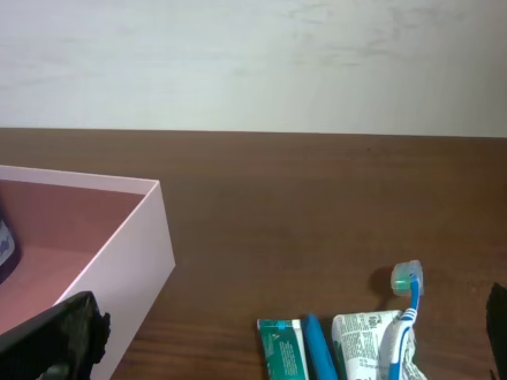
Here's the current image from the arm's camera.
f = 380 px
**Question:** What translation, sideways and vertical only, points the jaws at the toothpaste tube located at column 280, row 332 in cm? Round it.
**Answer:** right 0 cm, then down 15 cm

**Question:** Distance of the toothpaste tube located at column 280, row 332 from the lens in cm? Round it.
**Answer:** 28 cm

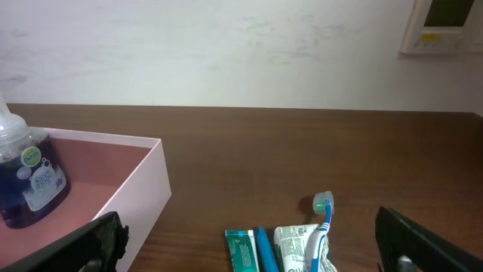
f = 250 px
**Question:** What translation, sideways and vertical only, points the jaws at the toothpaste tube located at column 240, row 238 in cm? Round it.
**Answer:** right 0 cm, then down 15 cm

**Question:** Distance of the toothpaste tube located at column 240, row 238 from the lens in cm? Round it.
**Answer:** 28 cm

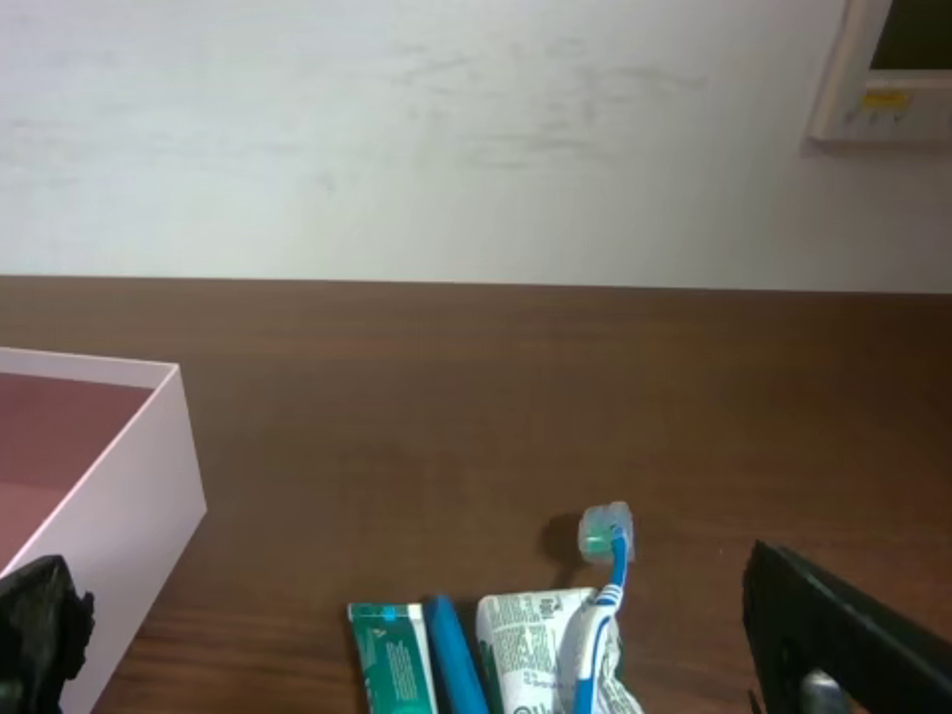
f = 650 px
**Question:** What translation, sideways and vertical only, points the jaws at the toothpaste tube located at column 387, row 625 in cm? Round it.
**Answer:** right 0 cm, then down 15 cm

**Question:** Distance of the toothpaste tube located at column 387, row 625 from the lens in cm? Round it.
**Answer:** 28 cm

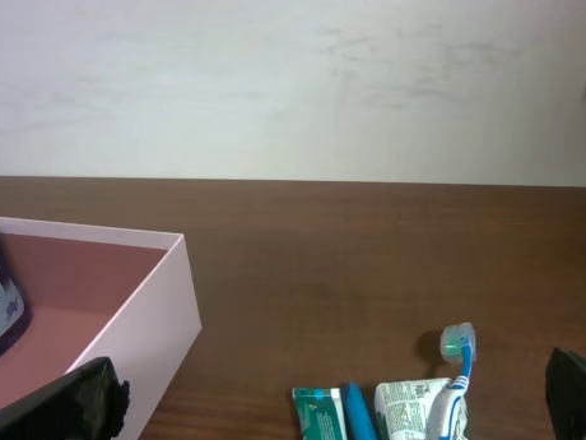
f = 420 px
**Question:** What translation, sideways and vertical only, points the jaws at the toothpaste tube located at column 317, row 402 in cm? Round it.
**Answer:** right 0 cm, then down 15 cm

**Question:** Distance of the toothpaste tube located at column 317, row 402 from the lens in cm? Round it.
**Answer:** 28 cm

